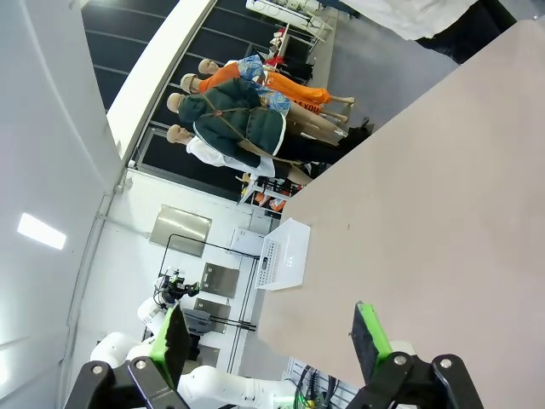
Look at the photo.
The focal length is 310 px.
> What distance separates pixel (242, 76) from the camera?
~222 centimeters
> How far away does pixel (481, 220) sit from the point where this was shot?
~37 centimeters
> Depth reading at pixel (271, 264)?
~117 centimeters
